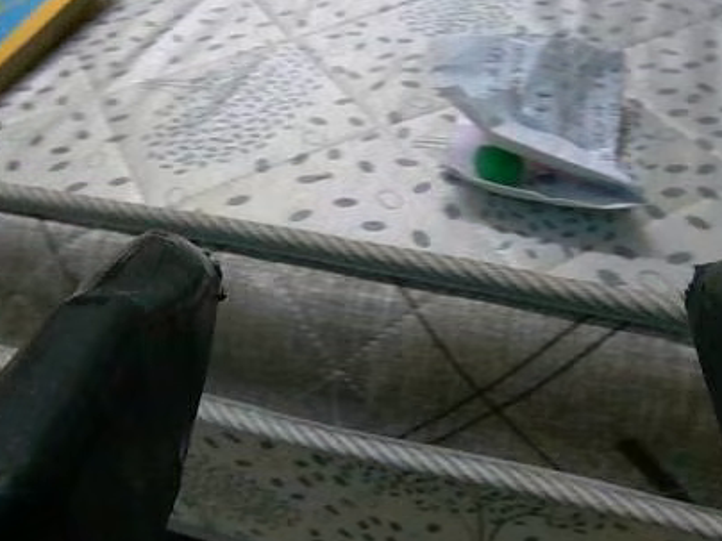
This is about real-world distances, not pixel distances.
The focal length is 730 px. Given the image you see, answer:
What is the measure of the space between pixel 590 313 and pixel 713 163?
3.61 inches

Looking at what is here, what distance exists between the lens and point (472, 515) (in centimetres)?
27.2

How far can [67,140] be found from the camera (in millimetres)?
327

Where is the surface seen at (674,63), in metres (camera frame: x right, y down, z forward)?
(0.142, -0.093, 0.319)

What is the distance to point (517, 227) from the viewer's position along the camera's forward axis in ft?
0.830

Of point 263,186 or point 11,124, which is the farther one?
point 11,124

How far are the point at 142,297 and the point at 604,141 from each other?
0.760ft

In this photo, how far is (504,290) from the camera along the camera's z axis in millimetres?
233

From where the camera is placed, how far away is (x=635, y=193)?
226 millimetres

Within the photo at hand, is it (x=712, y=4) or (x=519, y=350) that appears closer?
(x=519, y=350)

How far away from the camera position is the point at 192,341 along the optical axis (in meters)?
0.090

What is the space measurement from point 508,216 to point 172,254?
7.17 inches

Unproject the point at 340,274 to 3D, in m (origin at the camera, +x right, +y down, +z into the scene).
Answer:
(-0.007, 0.001, 0.253)

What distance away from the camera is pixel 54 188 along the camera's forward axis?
30.4 centimetres

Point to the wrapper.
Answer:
(540,116)

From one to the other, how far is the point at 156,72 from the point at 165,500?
0.314 metres

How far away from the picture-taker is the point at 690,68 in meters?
0.315

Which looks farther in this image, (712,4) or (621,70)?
(712,4)
